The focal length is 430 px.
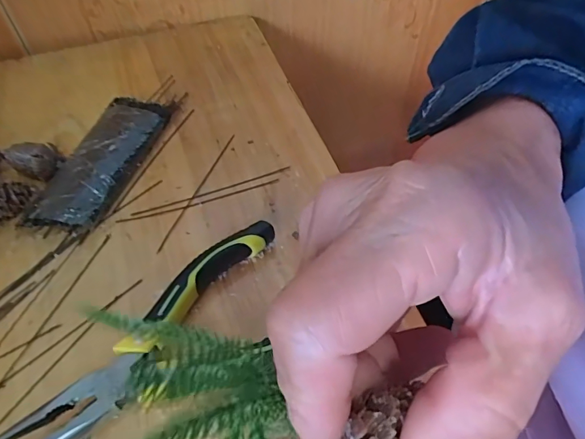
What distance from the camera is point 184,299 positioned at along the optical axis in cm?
20.7

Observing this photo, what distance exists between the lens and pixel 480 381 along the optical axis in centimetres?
10.0

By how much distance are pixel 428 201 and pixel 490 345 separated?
4.0cm

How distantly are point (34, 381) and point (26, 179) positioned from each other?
122mm

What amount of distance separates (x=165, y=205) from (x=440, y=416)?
0.203m

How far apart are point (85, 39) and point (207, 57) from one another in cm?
11.3

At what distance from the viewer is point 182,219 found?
25.5 cm

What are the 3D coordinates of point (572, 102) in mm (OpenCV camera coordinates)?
(107, -45, 164)

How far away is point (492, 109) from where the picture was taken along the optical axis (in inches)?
6.91

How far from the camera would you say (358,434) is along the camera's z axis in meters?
0.103

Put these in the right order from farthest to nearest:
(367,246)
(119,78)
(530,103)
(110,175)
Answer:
(119,78) → (110,175) → (530,103) → (367,246)

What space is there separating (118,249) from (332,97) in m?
0.323

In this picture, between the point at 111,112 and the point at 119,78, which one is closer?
the point at 111,112

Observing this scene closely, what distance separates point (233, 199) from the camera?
26.3 cm

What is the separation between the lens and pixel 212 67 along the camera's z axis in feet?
1.135

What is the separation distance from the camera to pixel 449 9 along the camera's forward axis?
0.452 metres

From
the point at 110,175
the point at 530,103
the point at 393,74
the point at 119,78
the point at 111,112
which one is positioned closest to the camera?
the point at 530,103

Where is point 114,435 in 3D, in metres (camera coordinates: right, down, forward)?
(-0.077, 0.093, 0.184)

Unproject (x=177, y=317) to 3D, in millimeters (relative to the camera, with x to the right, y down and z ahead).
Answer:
(-54, 46, 202)

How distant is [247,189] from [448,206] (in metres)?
0.184

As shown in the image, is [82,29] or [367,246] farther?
[82,29]

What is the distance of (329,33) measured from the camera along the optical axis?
1.420 ft

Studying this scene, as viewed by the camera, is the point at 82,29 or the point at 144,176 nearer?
the point at 144,176
